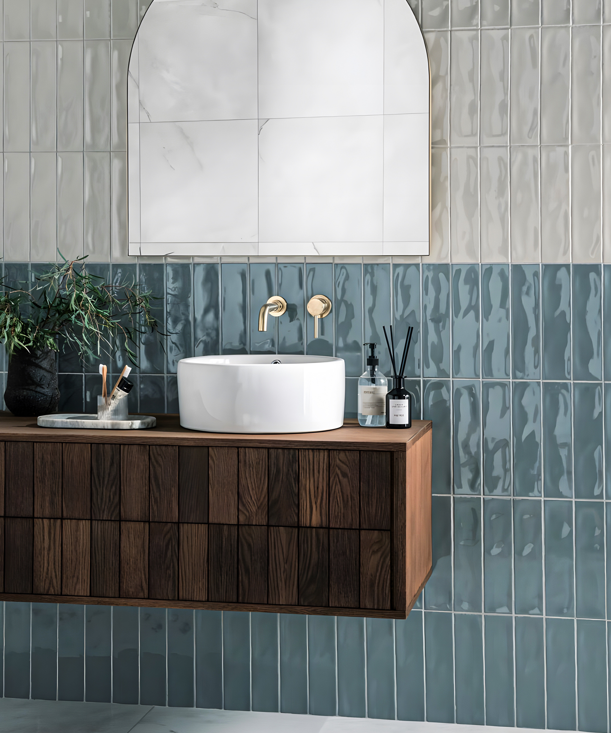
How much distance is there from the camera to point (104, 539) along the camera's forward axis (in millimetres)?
1938

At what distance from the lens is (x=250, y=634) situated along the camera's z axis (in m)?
2.34

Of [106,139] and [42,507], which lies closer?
[42,507]

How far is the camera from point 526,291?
2.19 m

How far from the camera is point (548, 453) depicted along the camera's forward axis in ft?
7.20

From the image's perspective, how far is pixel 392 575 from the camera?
182cm

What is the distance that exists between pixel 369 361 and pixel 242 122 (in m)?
0.75

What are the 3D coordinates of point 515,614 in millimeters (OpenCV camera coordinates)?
(567, 668, 2229)

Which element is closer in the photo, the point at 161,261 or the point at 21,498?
the point at 21,498

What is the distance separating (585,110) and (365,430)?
40.0 inches

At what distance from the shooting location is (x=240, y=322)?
2.32 meters

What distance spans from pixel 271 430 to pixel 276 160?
0.79 metres

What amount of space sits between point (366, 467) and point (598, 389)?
2.43ft

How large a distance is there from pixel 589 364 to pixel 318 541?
2.88 feet

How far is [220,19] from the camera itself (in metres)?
2.27

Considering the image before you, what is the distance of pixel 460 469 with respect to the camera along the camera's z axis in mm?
2236

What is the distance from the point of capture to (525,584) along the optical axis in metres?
2.22

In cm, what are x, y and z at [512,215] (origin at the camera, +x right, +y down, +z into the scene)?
(55, -40, 219)

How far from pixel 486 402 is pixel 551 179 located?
610 millimetres

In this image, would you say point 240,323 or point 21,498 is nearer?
point 21,498

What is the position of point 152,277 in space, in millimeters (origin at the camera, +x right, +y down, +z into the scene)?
(-438, -254, 2353)
